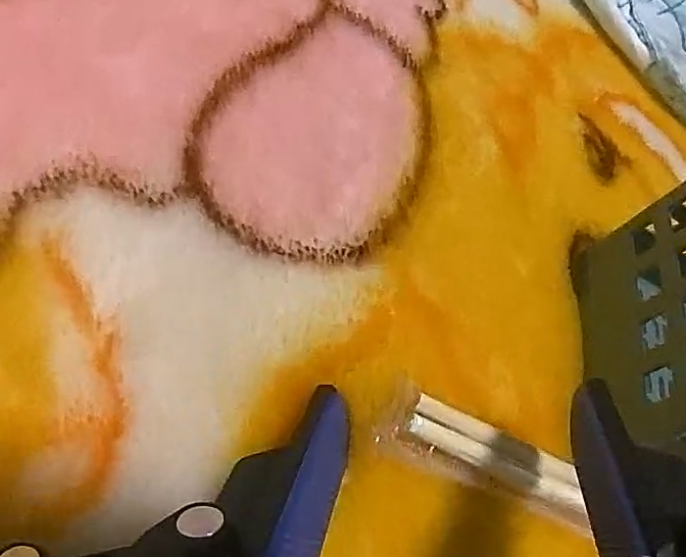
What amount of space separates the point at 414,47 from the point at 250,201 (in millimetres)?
82

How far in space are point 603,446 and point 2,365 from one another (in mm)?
99

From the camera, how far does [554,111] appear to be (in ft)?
0.663

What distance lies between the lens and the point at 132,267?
112 mm

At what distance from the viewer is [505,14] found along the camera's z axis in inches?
8.43

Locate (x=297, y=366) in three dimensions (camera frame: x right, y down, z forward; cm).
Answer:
(-0.9, 1.7, 12.0)

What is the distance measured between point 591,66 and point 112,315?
8.27 inches

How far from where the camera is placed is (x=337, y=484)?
105mm

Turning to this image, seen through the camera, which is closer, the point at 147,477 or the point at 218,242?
the point at 147,477

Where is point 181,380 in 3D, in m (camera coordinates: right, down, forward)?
(-0.029, 0.018, 0.108)

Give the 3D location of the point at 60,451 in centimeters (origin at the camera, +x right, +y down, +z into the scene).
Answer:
(-4.7, 2.8, 9.3)

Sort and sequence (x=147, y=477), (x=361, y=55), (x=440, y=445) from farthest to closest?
(x=361, y=55) → (x=440, y=445) → (x=147, y=477)

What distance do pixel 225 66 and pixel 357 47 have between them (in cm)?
4.3

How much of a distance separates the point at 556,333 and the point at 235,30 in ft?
0.372

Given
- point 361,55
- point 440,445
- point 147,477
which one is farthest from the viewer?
point 361,55

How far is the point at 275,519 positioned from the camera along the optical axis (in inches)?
3.19

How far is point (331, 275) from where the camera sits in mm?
132

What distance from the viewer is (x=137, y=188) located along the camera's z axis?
0.119 m

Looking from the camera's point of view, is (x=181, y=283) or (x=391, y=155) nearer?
(x=181, y=283)

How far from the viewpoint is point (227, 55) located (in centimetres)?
14.3

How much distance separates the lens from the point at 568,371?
154 millimetres

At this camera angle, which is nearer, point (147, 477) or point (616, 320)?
point (147, 477)

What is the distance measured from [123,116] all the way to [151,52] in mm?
20
